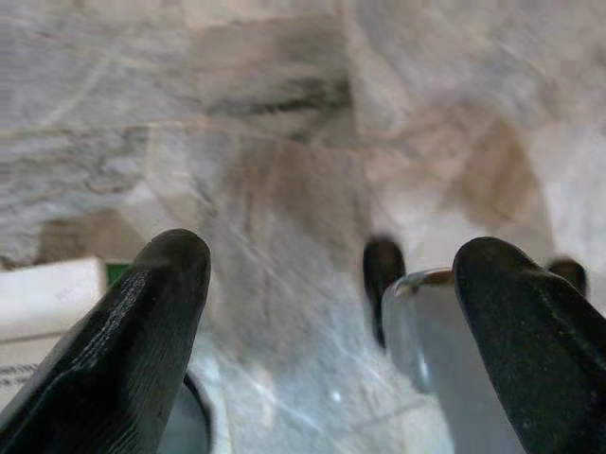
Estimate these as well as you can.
Question: From the camera's viewpoint, is the spot at pixel (134, 294) closer in than the spot at pixel (209, 143)? Write 1 for yes and 0 for no.
Answer: 1

Question: Judging by depth only, is the spot at pixel (372, 130) nearer to the viewer than the spot at pixel (460, 265)? Write 1 for yes and 0 for no.
Answer: 0

Question: The spot at pixel (168, 80) and the spot at pixel (209, 143): distance in mm?
Answer: About 140 mm.

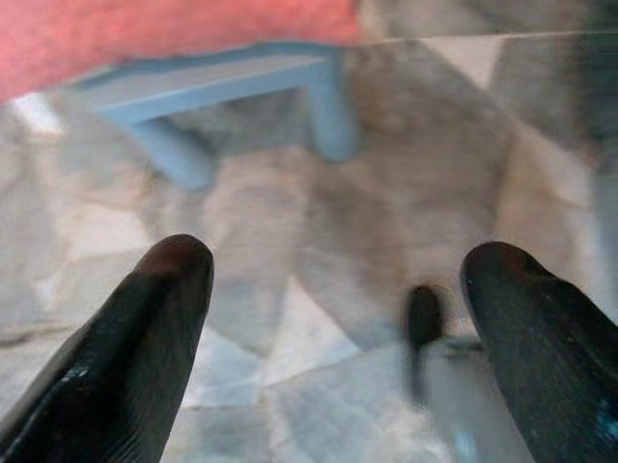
Question: From the camera's viewpoint, is the spot at pixel (315, 55) closer in than the spot at pixel (196, 431)? Write 1 for yes and 0 for no.
Answer: 1

Question: Judging by depth only, is the spot at pixel (148, 307) nearer to the viewer than the spot at pixel (463, 229)? Write 1 for yes and 0 for no.
Answer: 1

Question: The spot at pixel (196, 431) and the spot at pixel (148, 307): distance in mm?
Answer: About 719 mm.

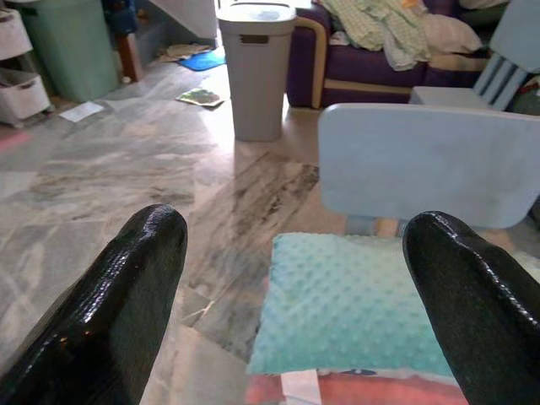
Question: From the camera's viewpoint, is the spot at pixel (287, 321) closer in than the spot at pixel (340, 196)? Write 1 for yes and 0 for no.
Answer: 1

Question: Judging by depth only, is the spot at pixel (377, 275) nearer to the viewer than the spot at pixel (518, 93)? Write 1 for yes and 0 for no.
Answer: 1

Question: The spot at pixel (455, 347) and the spot at pixel (518, 93): distance in mm?
Answer: About 1538 mm.

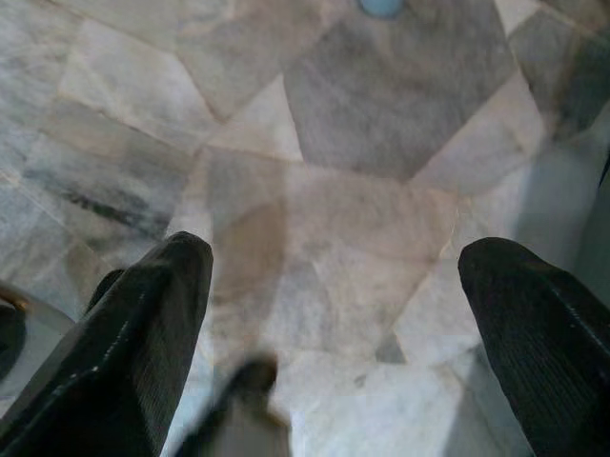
Question: From the camera's viewpoint, is the spot at pixel (268, 218) closer in than the spot at pixel (151, 322)? Write 1 for yes and 0 for no.
Answer: 0

Question: The spot at pixel (151, 322) and the spot at pixel (268, 218): distance in mm?
Answer: About 614 mm.

